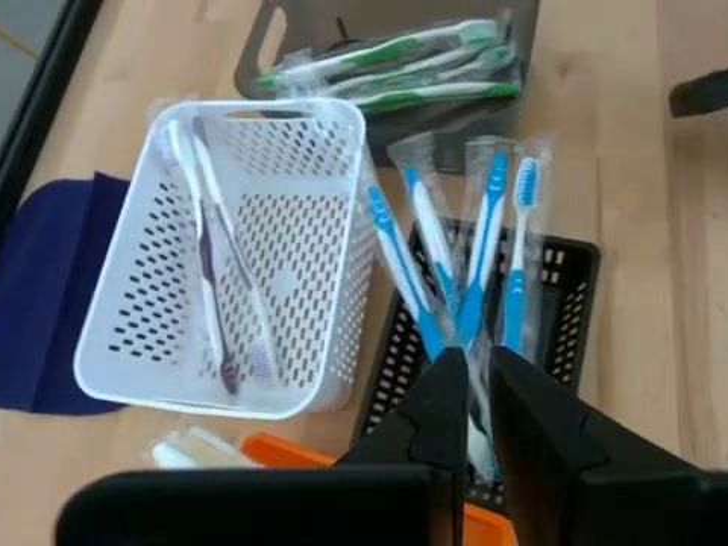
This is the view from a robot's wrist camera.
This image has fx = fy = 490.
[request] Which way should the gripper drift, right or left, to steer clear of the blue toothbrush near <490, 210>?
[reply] Left
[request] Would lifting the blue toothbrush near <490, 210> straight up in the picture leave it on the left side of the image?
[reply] No
